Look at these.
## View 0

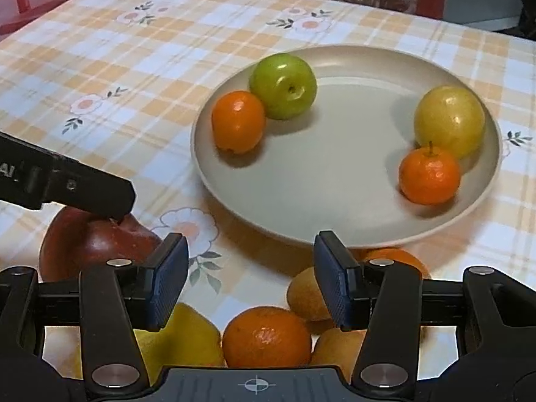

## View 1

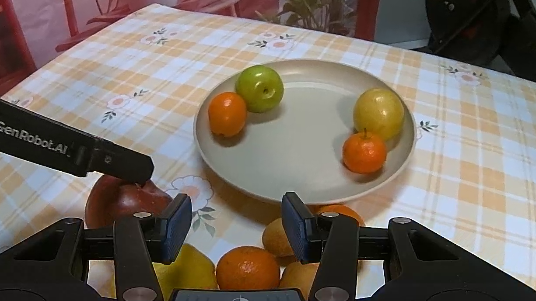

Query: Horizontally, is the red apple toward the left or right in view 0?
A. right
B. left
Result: B.
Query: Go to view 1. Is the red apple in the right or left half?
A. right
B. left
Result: B.
